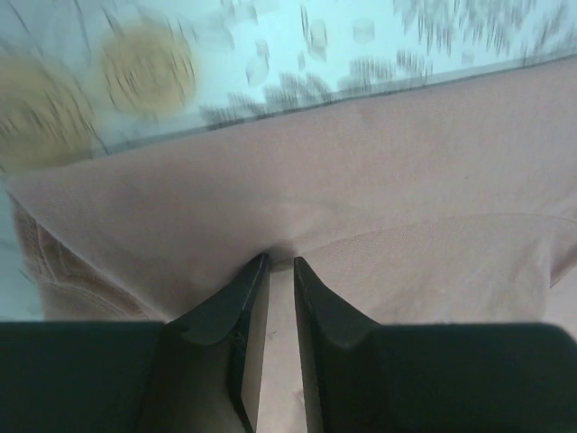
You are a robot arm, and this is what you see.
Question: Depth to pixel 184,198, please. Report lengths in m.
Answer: 0.126

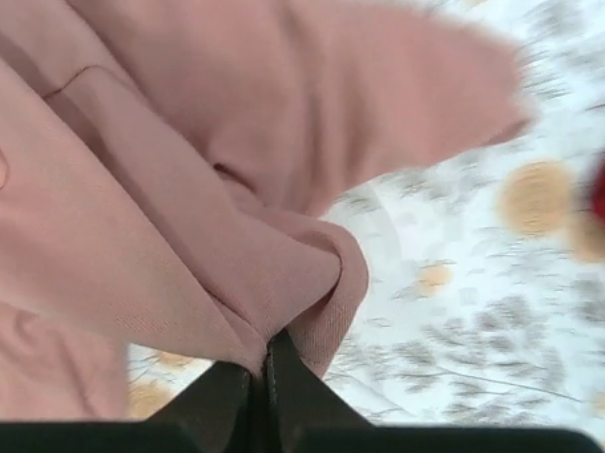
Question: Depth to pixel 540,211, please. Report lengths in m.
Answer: 0.284

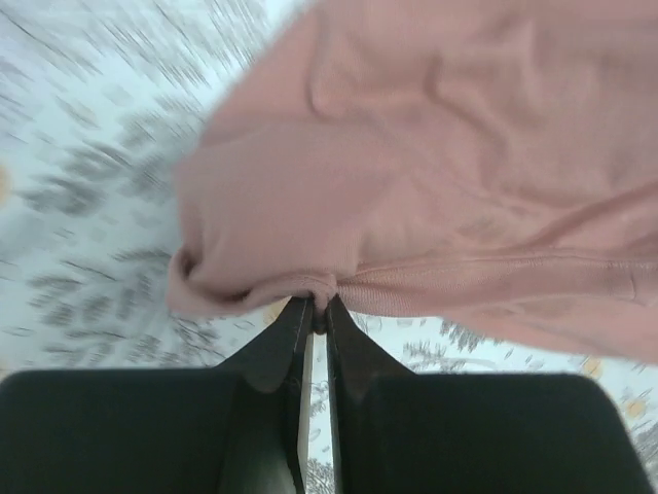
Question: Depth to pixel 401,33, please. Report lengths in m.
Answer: 0.185

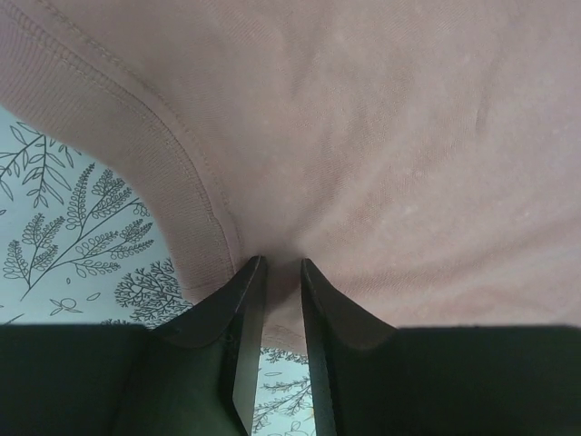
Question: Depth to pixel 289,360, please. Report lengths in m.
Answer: 0.187

